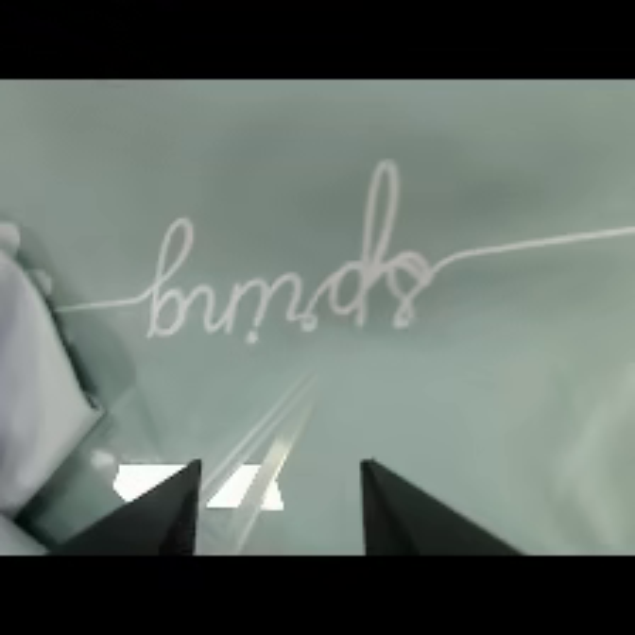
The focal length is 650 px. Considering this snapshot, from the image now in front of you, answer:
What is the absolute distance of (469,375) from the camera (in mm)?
196

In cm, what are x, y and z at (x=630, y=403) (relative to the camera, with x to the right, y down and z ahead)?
(9.8, 1.4, 17.9)

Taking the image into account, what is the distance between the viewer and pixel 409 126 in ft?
0.557

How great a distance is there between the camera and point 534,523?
0.205m

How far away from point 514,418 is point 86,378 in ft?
0.538

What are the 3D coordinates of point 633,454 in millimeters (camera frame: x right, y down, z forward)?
(101, 29, 184)

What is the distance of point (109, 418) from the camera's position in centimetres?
26.8

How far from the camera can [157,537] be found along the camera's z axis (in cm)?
14.4

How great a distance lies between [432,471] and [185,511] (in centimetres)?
8.6

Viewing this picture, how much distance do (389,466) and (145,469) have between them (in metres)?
0.107

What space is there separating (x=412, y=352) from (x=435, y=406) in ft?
0.062

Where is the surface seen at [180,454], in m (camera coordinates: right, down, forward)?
(-0.038, 0.041, 0.259)

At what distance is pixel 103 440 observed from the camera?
275mm

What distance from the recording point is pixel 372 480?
0.180 m

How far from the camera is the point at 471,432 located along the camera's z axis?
20.2 centimetres

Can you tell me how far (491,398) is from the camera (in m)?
0.195

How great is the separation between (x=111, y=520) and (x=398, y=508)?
2.68 inches

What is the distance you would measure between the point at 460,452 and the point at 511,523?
2.8 centimetres
